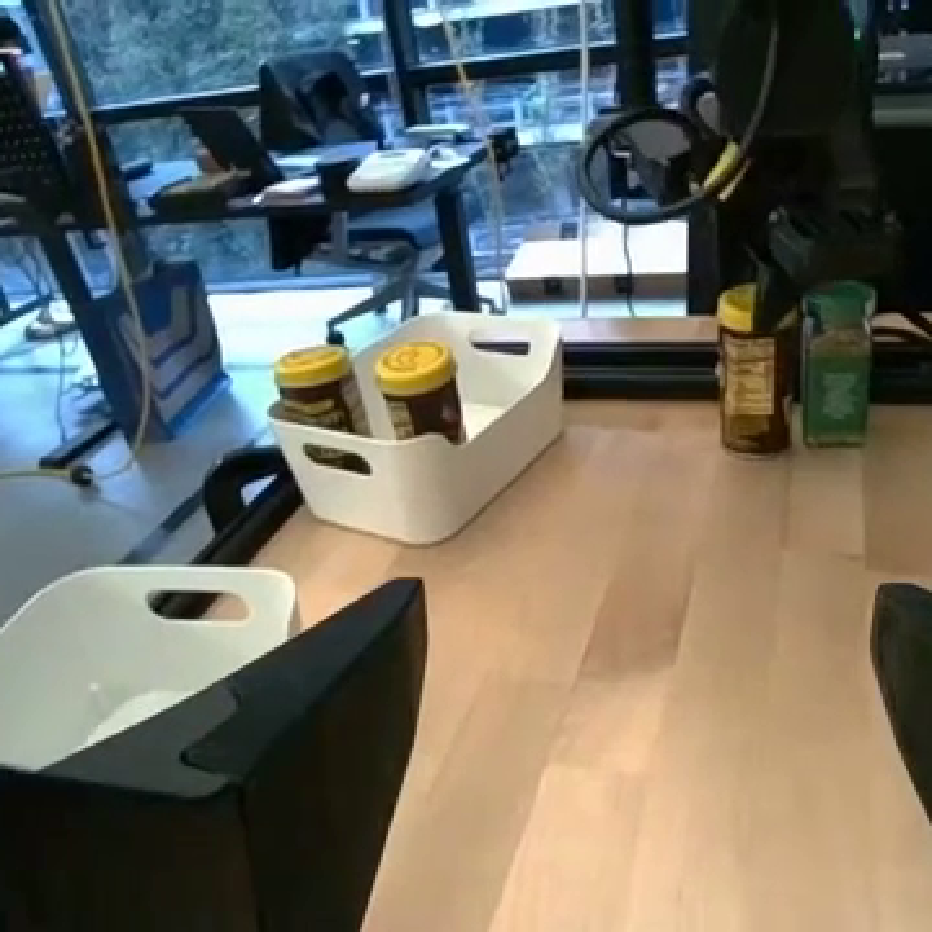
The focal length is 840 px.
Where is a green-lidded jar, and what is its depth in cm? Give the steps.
Position in the image: (837, 363)
Opposite edges: (800, 362), (869, 365)
Span in the image = sqrt((869 - 800)**2 + (365 - 362)**2) = 69 px
Real span ~ 4.4 cm
Distance = focal length * real span / span in the image = 840 * 4.4 / 69 = 53.6 cm
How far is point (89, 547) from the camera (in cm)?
222.6
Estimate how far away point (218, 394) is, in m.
2.966
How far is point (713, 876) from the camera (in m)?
0.324
